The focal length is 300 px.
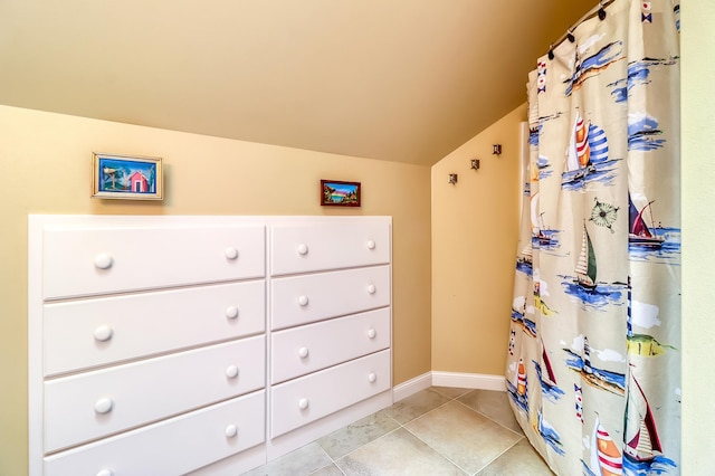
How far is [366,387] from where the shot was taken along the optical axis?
1.84 m

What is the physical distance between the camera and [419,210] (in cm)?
213

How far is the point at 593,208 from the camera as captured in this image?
1.18 metres

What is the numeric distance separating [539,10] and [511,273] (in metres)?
1.50

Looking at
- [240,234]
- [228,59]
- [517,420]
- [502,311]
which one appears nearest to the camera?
[228,59]

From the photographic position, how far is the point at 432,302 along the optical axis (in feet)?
7.31

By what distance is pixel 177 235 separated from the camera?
4.18ft

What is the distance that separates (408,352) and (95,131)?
204 centimetres

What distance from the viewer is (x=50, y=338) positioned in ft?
3.51

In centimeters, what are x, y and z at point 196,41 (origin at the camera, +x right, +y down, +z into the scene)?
(-58, -71, 109)

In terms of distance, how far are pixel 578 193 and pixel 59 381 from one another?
2122 mm

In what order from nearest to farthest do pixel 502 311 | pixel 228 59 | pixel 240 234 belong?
pixel 228 59 → pixel 240 234 → pixel 502 311

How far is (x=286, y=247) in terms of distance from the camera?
155 cm

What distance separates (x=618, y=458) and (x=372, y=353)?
1159 millimetres

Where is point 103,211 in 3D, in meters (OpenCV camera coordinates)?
(-0.98, -0.10, 1.16)

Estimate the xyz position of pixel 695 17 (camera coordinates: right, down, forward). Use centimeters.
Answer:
(77, -50, 69)

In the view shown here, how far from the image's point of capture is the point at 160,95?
119cm

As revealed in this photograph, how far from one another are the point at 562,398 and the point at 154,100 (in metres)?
2.12

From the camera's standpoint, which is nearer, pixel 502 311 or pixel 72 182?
pixel 72 182

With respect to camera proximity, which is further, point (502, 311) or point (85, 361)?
point (502, 311)

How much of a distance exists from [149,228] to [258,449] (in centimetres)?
116

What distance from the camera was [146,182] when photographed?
1.21 meters
